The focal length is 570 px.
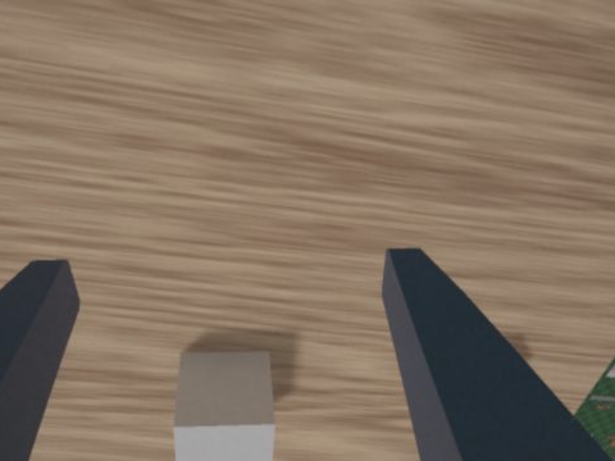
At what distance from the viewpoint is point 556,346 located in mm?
348

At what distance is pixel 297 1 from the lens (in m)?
0.221

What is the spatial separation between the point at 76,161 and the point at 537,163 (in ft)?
0.697

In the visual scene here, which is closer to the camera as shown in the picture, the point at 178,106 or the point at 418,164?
the point at 178,106

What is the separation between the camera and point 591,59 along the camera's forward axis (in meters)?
0.249

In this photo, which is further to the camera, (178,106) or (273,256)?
(273,256)

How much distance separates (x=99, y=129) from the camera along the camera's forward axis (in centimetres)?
24.0

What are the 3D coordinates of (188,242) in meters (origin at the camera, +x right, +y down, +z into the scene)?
(-0.058, 0.006, 0.277)

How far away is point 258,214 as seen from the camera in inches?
10.73

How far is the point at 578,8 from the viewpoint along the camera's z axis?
0.775ft

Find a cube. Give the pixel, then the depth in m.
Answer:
(224, 407), 0.288 m

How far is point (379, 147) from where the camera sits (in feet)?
0.855

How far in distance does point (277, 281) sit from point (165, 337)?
0.071 meters

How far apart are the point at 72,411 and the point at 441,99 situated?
0.888 feet

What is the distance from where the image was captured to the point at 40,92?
228 mm

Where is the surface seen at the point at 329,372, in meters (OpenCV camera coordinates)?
(0.013, 0.084, 0.339)

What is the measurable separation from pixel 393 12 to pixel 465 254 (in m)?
0.132
